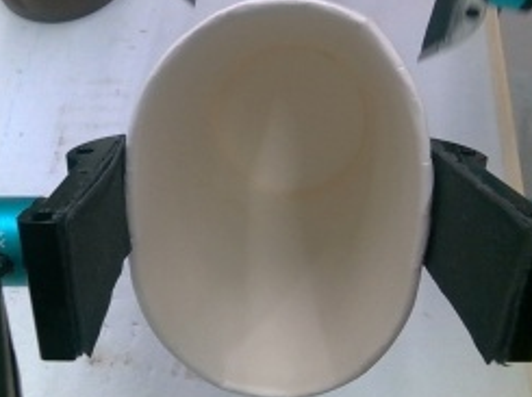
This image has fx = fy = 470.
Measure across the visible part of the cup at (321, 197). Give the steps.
Physical size ≈ 5.8 cm
Edges: (129, 197), (428, 197)
Size in the image = 428 − 129 = 299 px
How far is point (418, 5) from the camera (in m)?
0.314
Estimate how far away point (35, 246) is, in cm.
7.1
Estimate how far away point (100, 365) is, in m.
0.240
